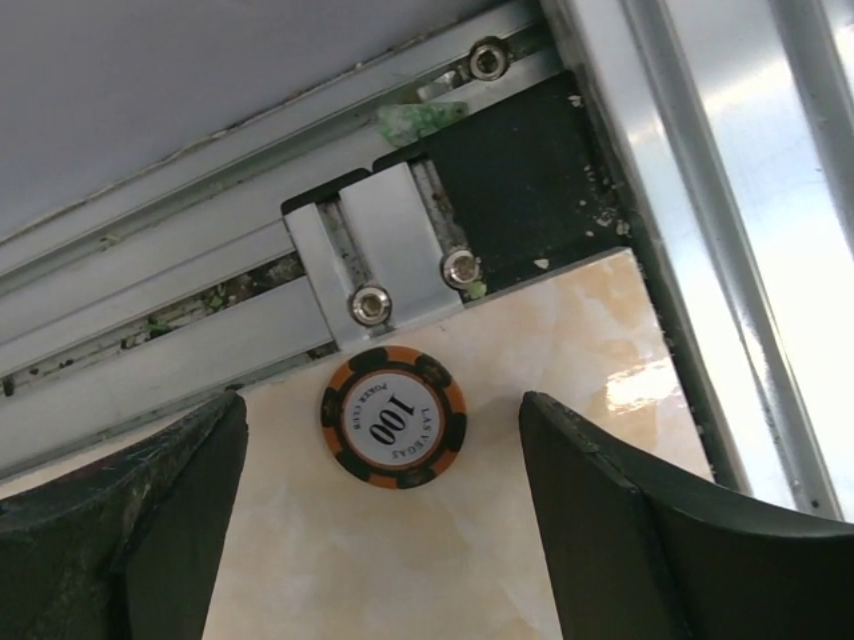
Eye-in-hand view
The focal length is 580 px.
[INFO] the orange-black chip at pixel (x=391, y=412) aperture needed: 4.0 centimeters
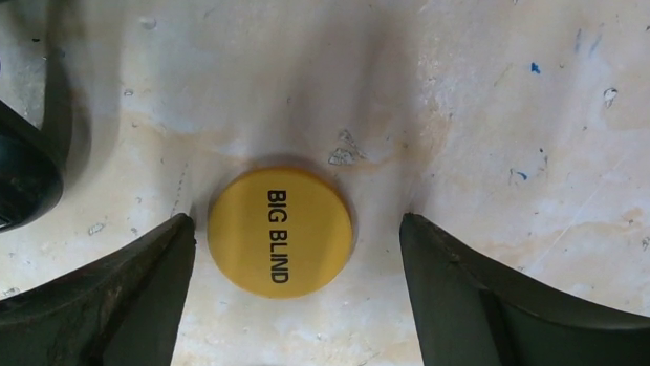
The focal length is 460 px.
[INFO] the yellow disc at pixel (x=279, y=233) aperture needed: 4.7 centimeters
